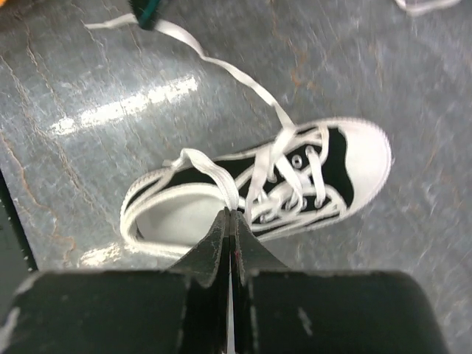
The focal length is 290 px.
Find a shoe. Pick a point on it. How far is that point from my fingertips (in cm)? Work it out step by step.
Where the fingertips would meet: at (231, 217), depth ≈ 14.9 cm
Shoe: at (328, 169), depth ≈ 24.4 cm
Ahead = object depth - fingertip depth = 24.4 - 14.9 = 9.5 cm
Right of the fingertips ≈ 8.1 cm
Down from the fingertips ≈ -2.7 cm
Straight-line distance = √(ahead² + right² + down²) = √(9.5² + 8.1² + (-2.7)²) = 12.8 cm
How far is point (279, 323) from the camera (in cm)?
3.0
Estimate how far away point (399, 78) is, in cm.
28.8
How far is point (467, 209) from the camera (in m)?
0.303
